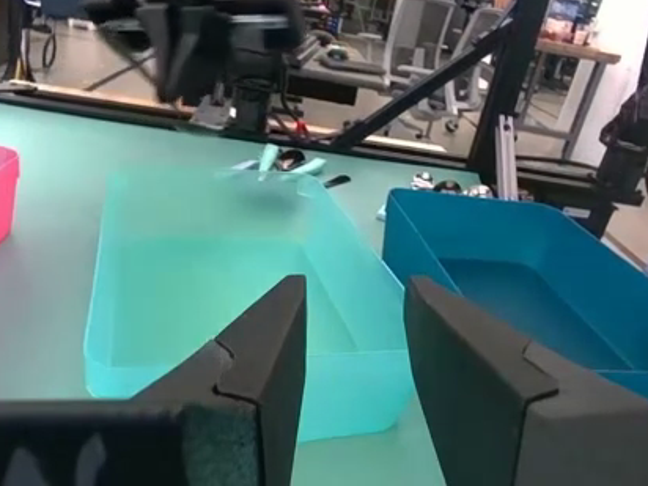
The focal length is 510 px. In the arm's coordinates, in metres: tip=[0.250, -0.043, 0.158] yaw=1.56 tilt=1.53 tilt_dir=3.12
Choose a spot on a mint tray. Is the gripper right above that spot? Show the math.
Mint tray: pixel (216, 274)
Going straight down, the gripper lands: below the image
Error right in the image: about -0.060 m
Error up in the image: about 0.276 m
Image right, in the arm's axes = (cos(yaw), sin(yaw)) = (cos(1.56), sin(1.56)) = (0.011, 1.000)
Image up, in the arm's axes = (-sin(yaw), cos(yaw)) = (-1.000, 0.011)
Move = error right * image right + error up * image up = -0.060 * (0.011, 1.000) + 0.276 * (-1.000, 0.011) = (-0.277, -0.057) m
Target = tip + move = (0.250, -0.043) + (-0.277, -0.057) = (-0.027, -0.100) m
Distance to move = sqrt((-0.277)^2 + (-0.057)^2) = 0.283 m
Lined up (within 0.02 m)? 0.283 >= 0.02, so no
